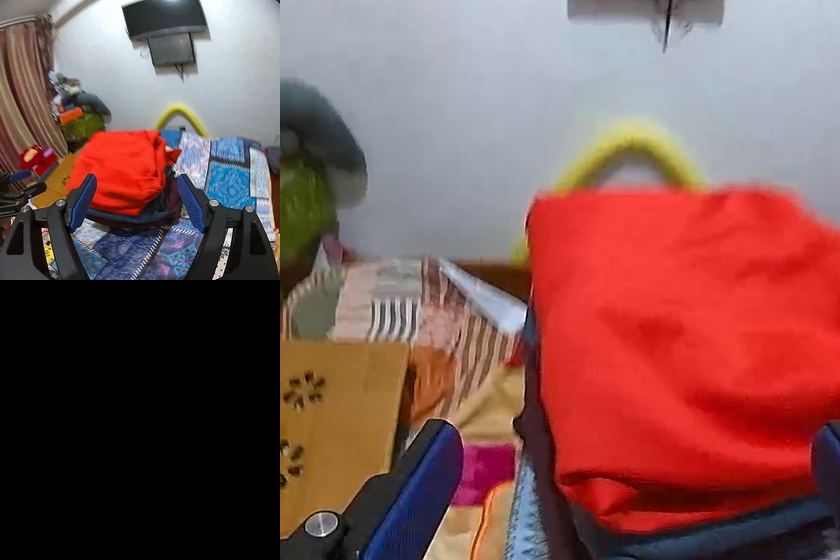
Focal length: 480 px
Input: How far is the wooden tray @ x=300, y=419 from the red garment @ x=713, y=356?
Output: 59.9 centimeters
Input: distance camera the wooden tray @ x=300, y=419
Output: 59.0 centimeters
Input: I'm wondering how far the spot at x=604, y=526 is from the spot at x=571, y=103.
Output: 125.1 centimeters
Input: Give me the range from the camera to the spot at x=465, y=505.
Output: 46.3 centimeters
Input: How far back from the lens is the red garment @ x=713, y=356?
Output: 22.8 centimeters
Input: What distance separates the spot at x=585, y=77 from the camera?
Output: 124.4 centimeters
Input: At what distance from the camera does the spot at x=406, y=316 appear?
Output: 87.0 centimeters
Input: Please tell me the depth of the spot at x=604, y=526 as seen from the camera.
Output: 20.0 centimeters
